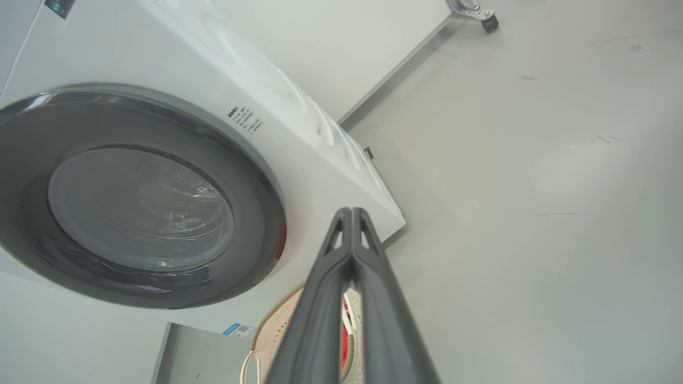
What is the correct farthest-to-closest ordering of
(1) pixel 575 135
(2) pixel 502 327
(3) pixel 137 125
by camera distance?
(1) pixel 575 135
(2) pixel 502 327
(3) pixel 137 125

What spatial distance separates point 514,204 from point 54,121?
707 mm

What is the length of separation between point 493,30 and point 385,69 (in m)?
0.36

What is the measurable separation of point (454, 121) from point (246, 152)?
570mm

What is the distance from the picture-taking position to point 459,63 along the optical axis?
825 millimetres

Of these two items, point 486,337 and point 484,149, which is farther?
point 484,149

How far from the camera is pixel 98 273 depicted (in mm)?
479

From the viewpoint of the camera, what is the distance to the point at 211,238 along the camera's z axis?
20.46 inches

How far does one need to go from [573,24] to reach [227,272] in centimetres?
96.3

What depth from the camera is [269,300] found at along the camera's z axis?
2.061ft

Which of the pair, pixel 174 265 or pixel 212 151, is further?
pixel 174 265

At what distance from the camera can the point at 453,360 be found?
1.335 ft

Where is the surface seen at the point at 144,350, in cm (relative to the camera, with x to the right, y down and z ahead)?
(-75.6, 62.0, 97.9)

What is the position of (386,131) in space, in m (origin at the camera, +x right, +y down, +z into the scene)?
(0.160, -0.205, 0.900)

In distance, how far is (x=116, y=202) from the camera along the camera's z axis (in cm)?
44.5

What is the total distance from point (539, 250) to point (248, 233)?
481mm

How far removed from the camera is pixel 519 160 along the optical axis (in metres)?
0.51

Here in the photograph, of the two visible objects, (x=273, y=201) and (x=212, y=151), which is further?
(x=273, y=201)

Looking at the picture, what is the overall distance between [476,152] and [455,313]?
1.162 ft

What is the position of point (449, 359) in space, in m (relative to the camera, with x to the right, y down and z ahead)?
(0.175, 0.271, 0.413)

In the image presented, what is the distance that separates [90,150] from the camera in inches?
13.93

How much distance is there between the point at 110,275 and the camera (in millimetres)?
488

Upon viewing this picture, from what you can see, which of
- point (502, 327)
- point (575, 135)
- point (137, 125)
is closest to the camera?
point (137, 125)
